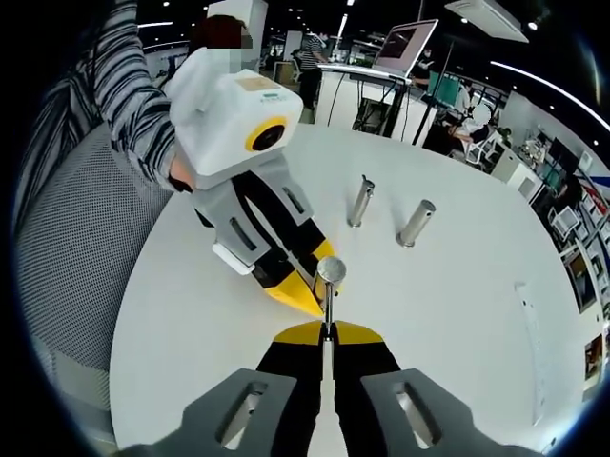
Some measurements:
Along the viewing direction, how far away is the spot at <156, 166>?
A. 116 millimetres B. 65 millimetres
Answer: A.
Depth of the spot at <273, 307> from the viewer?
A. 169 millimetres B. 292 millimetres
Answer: A.
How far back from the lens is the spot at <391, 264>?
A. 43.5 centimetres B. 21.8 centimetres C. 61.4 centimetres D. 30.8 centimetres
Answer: B.
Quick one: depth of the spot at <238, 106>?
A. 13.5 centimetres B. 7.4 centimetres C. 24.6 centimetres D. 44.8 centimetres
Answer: B.
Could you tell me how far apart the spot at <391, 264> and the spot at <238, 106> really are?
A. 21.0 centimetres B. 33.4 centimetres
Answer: A.
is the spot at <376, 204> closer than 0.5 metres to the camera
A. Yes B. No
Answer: A.
